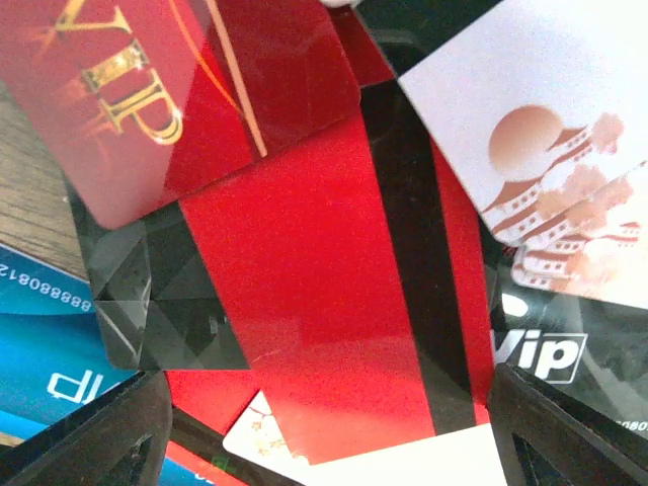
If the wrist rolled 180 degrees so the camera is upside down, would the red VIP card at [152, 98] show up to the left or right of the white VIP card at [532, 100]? right
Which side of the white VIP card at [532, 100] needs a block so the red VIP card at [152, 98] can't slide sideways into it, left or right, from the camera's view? left
